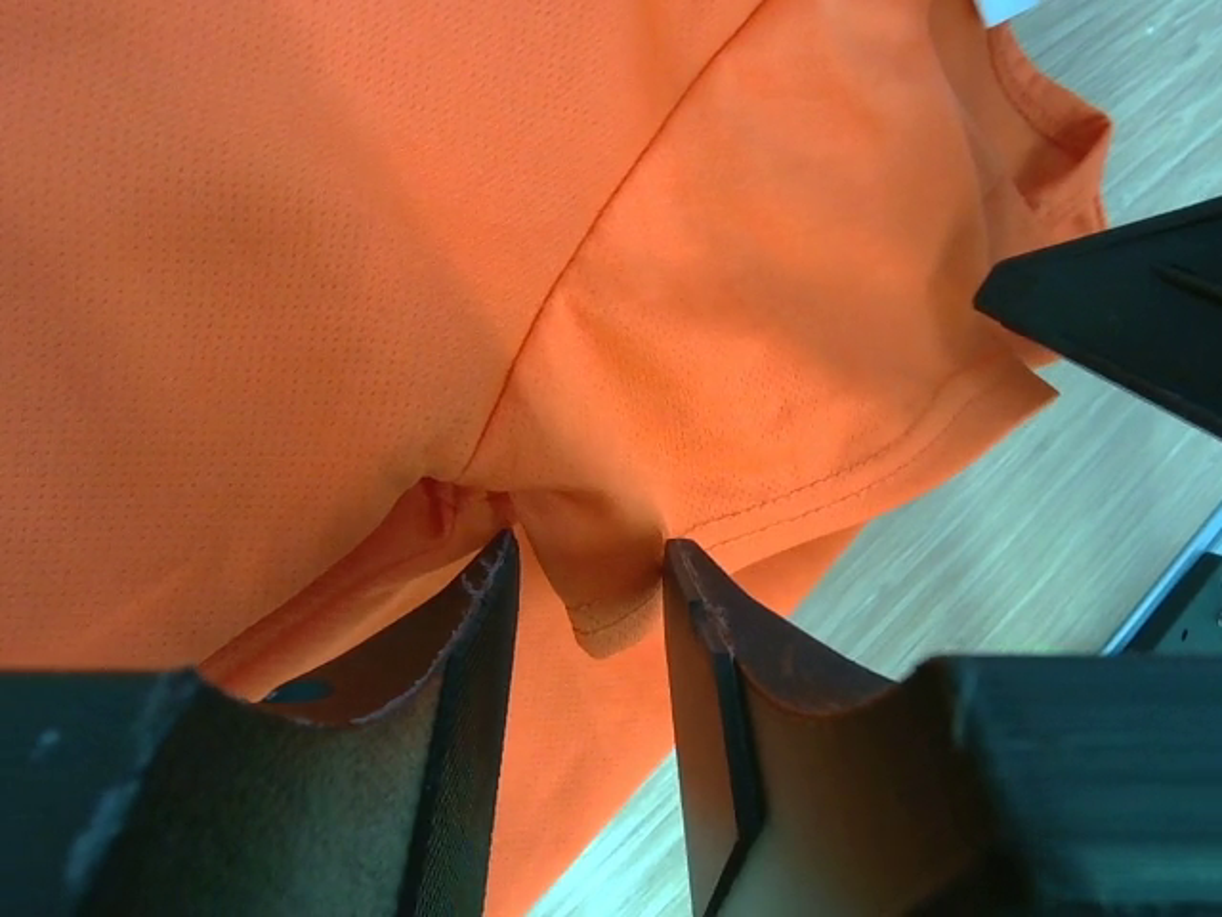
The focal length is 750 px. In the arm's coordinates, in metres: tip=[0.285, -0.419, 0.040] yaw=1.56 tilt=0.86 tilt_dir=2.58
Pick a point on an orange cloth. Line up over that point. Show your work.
Orange cloth: pixel (379, 281)
Going straight down, the gripper lands at: (588, 550)
Gap right in the image ≈ -0.038 m
Gap up in the image ≈ 0.052 m
Image right, in the arm's axes = (cos(yaw), sin(yaw)) = (cos(1.56), sin(1.56)) = (0.011, 1.000)
Image up, in the arm's axes = (-sin(yaw), cos(yaw)) = (-1.000, 0.011)
Move = gap right × image right + gap up × image up = -0.038 × (0.011, 1.000) + 0.052 × (-1.000, 0.011) = (-0.052, -0.037) m
New position = tip + move = (0.285, -0.419) + (-0.052, -0.037) = (0.233, -0.456) m
Distance to move = √((-0.052)² + (-0.037)²) = 0.064 m
Lined up to begin with (within 0.02 m)? 0.064 ≥ 0.02, so no
